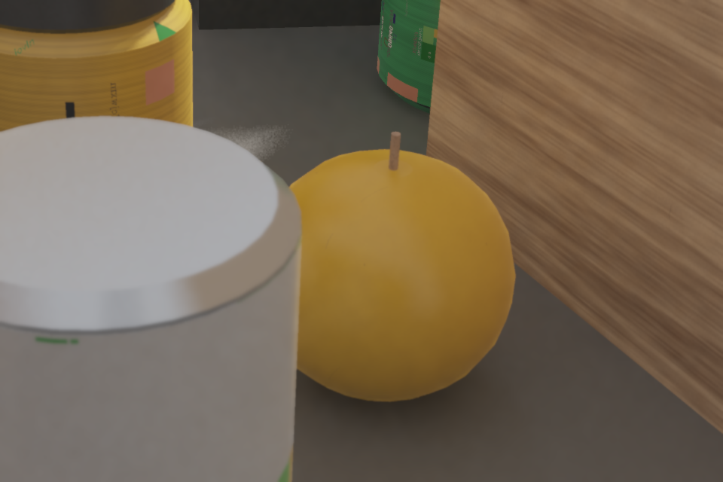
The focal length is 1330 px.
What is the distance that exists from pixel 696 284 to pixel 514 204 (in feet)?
0.274

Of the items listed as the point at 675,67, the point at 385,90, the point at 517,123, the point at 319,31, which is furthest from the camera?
the point at 319,31

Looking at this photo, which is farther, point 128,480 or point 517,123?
point 517,123

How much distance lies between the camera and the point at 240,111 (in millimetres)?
527

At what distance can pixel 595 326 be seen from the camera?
0.409 metres

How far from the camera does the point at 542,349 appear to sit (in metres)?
0.399

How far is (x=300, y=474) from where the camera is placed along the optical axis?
343mm

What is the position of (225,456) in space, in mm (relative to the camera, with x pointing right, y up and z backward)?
(-22, -35, -213)

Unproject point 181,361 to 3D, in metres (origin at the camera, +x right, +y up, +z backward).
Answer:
(-0.027, -0.018, -0.198)

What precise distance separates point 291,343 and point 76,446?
4.1cm

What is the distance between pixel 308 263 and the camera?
0.339m

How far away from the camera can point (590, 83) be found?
1.265ft

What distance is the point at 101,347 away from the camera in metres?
0.192

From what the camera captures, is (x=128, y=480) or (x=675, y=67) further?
(x=675, y=67)

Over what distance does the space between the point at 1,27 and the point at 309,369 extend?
125 mm

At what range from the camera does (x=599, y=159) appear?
390 millimetres

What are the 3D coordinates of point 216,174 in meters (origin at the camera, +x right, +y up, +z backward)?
(-0.024, 0.011, -0.224)

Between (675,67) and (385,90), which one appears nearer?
(675,67)

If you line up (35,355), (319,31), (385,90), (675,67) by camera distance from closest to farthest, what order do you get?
(35,355) < (675,67) < (385,90) < (319,31)

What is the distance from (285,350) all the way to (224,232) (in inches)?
0.95

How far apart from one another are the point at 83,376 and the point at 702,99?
8.21 inches

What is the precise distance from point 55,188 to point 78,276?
0.027 meters

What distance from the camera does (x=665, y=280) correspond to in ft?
1.232
